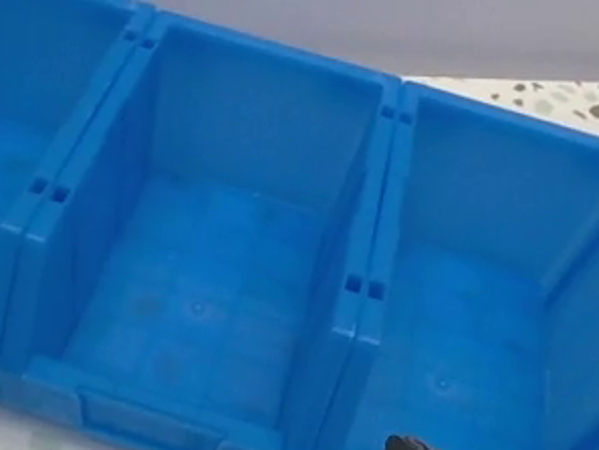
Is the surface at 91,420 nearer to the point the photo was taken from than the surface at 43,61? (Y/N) Y.
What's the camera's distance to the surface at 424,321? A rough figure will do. 50 cm.
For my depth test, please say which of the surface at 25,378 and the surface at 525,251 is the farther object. The surface at 525,251.
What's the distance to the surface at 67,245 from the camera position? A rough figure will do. 37 cm.
